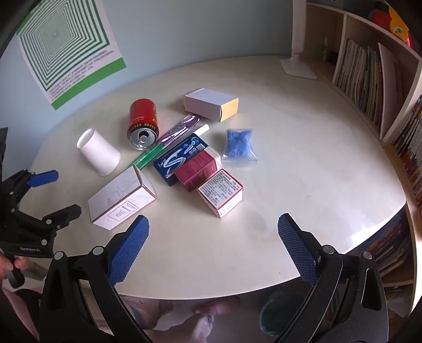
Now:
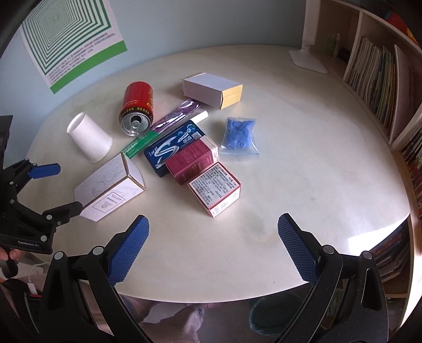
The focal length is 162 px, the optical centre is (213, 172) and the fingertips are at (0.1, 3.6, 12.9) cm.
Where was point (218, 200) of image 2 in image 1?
[224, 201]
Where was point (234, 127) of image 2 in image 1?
[233, 137]
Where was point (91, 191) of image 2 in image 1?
[106, 201]
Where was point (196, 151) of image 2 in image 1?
[201, 160]
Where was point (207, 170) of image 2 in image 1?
[213, 176]
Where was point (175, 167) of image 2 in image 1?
[184, 176]
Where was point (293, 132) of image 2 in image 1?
[287, 138]
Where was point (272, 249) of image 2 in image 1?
[275, 243]
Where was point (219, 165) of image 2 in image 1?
[223, 171]
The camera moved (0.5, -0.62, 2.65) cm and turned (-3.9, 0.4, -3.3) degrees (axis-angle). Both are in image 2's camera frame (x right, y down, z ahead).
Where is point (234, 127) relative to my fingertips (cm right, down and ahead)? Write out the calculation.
Same point in image 1: (233, 137)
Lens distortion: small
Without the rotation = (233, 137) rotated by (3.9, -0.4, 3.3) degrees = (235, 127)
Parallax in x = 235 - 234 = 1 px, too small to triangulate
Depth by eye ~ 23.1 cm
Right of the camera ~ 3.1 cm
Down from the camera ~ -6.6 cm
Offset = (right, down, depth) - fingertips = (3.1, -6.6, 23.1) - (0.1, 3.6, 12.9) = (3.0, -10.2, 10.2) cm
Would closing now pinch that exact spot? no
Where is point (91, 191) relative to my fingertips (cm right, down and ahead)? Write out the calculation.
Same point in image 1: (106, 201)
Lens distortion: too large to triangulate
Depth by eye ~ 17.6 cm
Right of the camera ~ -16.7 cm
Down from the camera ~ 2.7 cm
Offset = (right, down, depth) - fingertips = (-16.7, 2.7, 17.6) - (0.1, 3.6, 12.9) = (-16.8, -0.9, 4.7) cm
Would closing now pinch that exact spot? no
